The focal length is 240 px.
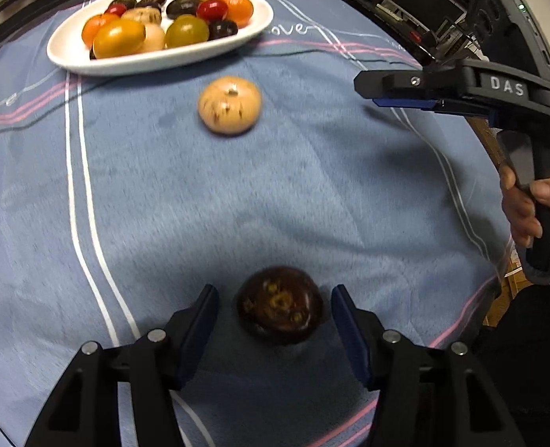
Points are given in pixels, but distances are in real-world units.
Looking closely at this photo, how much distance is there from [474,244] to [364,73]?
0.215 metres

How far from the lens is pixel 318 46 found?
23.5 centimetres

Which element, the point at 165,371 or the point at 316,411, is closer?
the point at 165,371

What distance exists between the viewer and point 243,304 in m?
0.112

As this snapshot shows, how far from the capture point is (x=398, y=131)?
21.4 cm

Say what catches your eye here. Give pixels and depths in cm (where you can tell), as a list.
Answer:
- dark brown fruit (279, 304): 10.9 cm
- white plate (77, 61)
- tan fruit (229, 105): 13.8 cm

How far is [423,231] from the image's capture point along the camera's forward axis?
0.588ft

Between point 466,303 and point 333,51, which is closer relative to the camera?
point 466,303

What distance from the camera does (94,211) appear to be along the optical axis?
0.116 meters

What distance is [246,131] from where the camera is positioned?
0.164 m

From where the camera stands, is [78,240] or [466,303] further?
[466,303]

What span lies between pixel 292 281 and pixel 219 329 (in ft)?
0.150

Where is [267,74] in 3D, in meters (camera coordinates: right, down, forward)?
(-0.007, -0.138, 0.193)

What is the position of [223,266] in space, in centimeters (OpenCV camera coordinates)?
(-2.8, 2.3, 12.8)

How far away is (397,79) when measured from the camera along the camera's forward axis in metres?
0.108

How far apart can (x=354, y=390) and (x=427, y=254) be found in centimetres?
12.1

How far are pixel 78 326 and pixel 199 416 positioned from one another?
8.2 cm

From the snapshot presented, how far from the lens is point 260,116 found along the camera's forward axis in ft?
0.563
